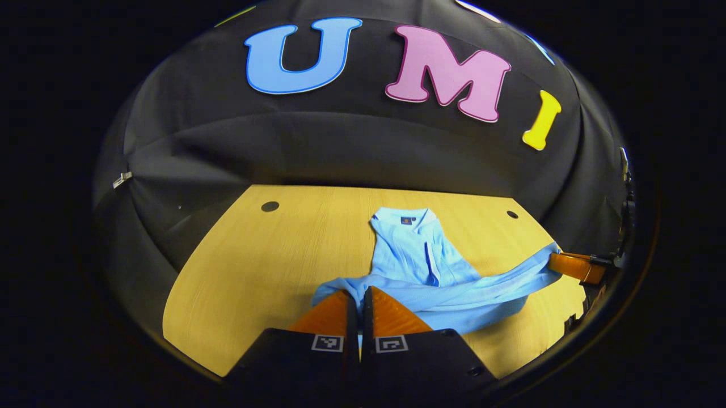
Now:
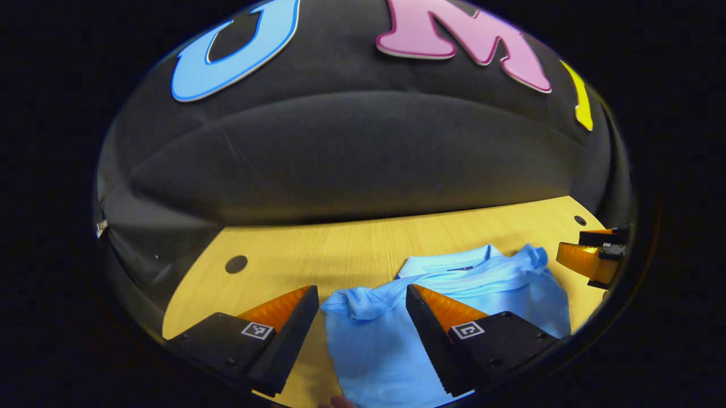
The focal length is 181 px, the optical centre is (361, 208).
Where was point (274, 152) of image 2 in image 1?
[317, 138]
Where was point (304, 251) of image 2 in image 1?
[319, 197]
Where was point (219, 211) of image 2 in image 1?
[254, 171]
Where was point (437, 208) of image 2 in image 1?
[400, 183]
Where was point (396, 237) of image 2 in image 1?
[373, 196]
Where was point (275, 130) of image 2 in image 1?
[321, 127]
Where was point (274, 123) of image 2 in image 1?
[322, 123]
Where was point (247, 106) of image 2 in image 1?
[308, 110]
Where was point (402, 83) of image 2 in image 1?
[392, 115]
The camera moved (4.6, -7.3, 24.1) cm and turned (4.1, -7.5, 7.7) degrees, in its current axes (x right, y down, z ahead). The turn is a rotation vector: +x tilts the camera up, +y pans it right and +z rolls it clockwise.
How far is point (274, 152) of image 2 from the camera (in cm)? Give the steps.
Match in image 1: (317, 138)
Lens distortion: too large to triangulate
Estimated depth ≈ 24.3 cm
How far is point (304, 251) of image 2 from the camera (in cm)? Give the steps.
Match in image 1: (319, 197)
Lens distortion: too large to triangulate
Estimated depth ≈ 30.7 cm
